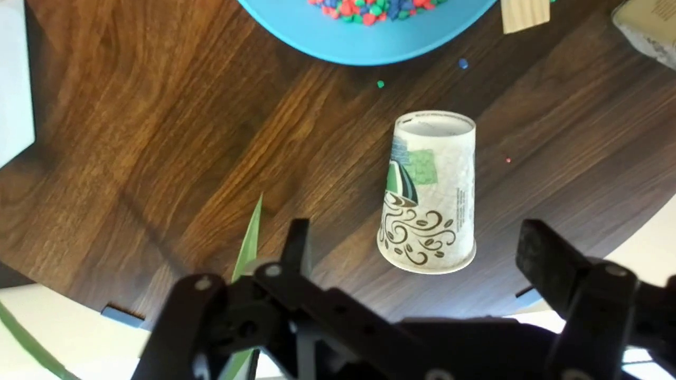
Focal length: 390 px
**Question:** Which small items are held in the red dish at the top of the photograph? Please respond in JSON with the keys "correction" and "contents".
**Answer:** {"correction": "The dish is blue, not red.", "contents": "small red, green and blue pieces"}

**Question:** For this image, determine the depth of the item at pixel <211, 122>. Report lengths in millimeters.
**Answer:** 336 millimetres

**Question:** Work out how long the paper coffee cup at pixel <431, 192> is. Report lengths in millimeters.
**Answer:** 135 millimetres

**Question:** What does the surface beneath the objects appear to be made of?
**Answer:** Wood or wood-effect material.

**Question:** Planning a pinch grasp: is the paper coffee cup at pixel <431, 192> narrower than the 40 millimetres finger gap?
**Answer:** No

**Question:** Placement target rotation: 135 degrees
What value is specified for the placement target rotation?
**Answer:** 135 degrees.

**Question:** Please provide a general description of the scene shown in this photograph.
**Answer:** A paper cup with a printed design stands on a dark brown, wood-grained surface, with part of a blue dish holding small colourful pieces visible at the top. A few loose pieces lie scattered on the surface, and long green leaves appear towards the lower left. The black jaws of a gripper extend into the view from the bottom.

